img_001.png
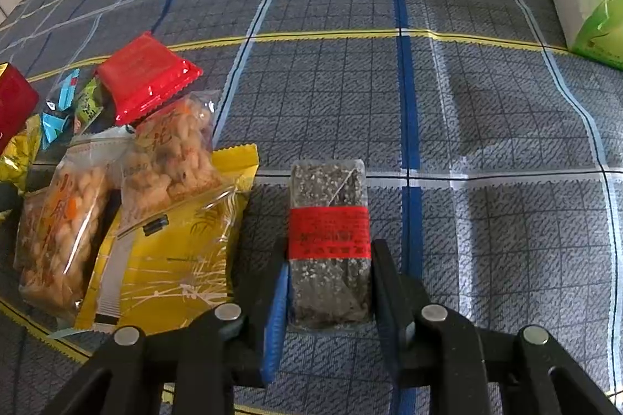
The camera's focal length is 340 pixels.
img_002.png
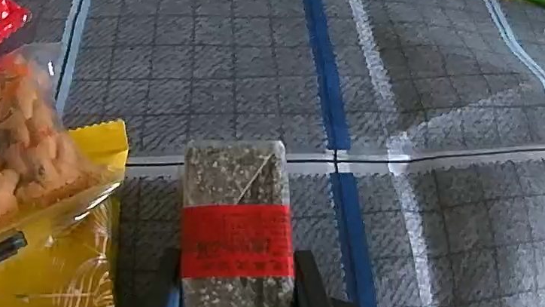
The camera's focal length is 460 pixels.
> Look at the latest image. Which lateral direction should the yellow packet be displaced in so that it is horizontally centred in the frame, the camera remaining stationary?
right
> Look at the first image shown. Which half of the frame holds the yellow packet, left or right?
left
